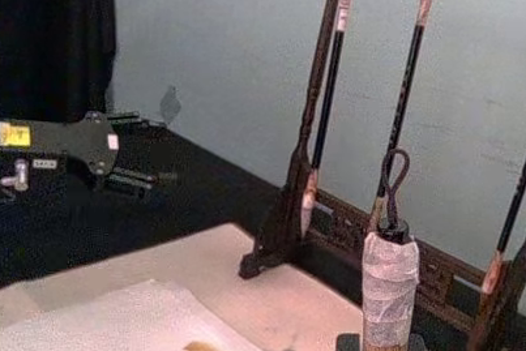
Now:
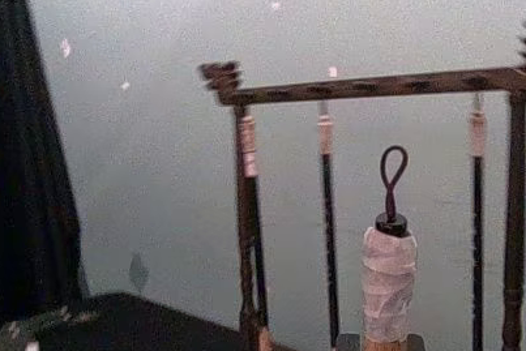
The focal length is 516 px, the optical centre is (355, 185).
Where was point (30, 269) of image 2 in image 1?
[65, 78]
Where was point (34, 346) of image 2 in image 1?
[114, 136]
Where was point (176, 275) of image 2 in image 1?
[210, 116]
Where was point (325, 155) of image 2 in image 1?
[419, 27]
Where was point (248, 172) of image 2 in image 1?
[337, 27]
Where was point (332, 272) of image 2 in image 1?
[395, 132]
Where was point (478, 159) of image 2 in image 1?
out of view
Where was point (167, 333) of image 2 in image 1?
[196, 165]
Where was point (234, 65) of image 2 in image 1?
out of view
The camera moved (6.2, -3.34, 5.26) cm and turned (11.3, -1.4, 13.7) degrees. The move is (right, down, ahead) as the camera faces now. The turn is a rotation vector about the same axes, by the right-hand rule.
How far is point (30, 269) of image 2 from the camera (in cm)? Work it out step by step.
In image 1: (65, 78)
Lens distortion: small
Corrected for the turn = (65, 78) rotated by (-11.3, 1.4, -13.7) degrees = (79, 249)
Parallax in x = 79 - 30 = 49 px
Pixels from centre = 79 - 355 = -276 px
Depth = (focal length * move right - pixels from centre * move ahead) / parallax = (516 * 6.2 - (-276) * 5.26) / 49 = (3199.2 - (-1451.76)) / 49 = 4650.96 / 49 = 94.9 cm
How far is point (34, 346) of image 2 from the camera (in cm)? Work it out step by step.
In image 1: (114, 136)
Lens distortion: small
Corrected for the turn = (114, 136) rotated by (-11.3, 1.4, -13.7) degrees = (134, 294)
Parallax in x = 134 - 34 = 100 px
Pixels from centre = 134 - 355 = -221 px
Depth = (focal length * move right - pixels from centre * move ahead) / parallax = (516 * 6.2 - (-221) * 5.26) / 100 = (3199.2 - (-1162.46)) / 100 = 4361.66 / 100 = 43.6 cm
